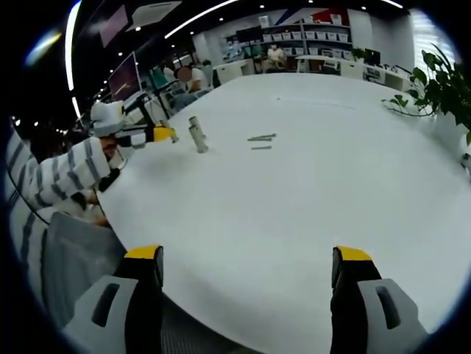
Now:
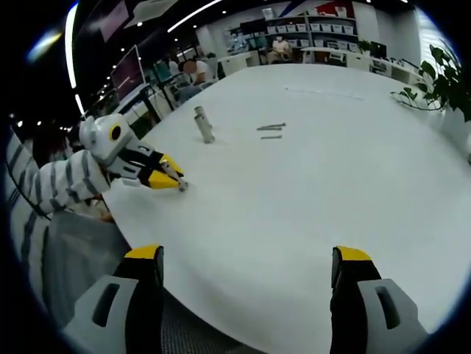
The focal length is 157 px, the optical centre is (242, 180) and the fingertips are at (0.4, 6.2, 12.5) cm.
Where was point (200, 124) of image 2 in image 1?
[194, 134]
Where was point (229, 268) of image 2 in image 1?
[224, 272]
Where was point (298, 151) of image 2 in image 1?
[287, 161]
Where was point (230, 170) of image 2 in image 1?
[222, 180]
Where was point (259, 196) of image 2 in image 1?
[249, 204]
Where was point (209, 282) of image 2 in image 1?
[208, 284]
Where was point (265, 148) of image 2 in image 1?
[257, 158]
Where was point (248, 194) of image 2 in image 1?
[239, 202]
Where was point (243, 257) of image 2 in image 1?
[237, 261]
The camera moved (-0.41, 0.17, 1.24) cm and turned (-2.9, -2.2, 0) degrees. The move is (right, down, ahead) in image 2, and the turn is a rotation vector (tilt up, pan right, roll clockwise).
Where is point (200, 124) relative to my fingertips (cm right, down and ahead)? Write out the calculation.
Match in image 1: (194, 134)
Lens distortion: small
With the camera's turn undone = (194, 134) rotated by (2.9, 2.2, 0) degrees = (200, 126)
Parallax in y = 126 - 124 = 2 px, too small to triangulate
Depth ~ 29.4 cm
Right of the camera ~ -8.5 cm
Down from the camera ~ -11.3 cm
Offset = (right, down, depth) - fingertips = (-8.5, -11.3, 29.4) - (0.4, 6.2, 12.5) = (-8.9, -17.5, 16.9) cm
Between the fingers? no
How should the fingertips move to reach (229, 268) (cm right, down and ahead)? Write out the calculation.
Match in image 1: (224, 272)
Lens distortion: too large to triangulate
Depth ~ 15.4 cm
Right of the camera ~ -1.5 cm
Down from the camera ~ 9.8 cm
Offset = (right, down, depth) - fingertips = (-1.5, 9.8, 15.4) - (0.4, 6.2, 12.5) = (-1.9, 3.6, 2.9) cm
Between the fingers? no
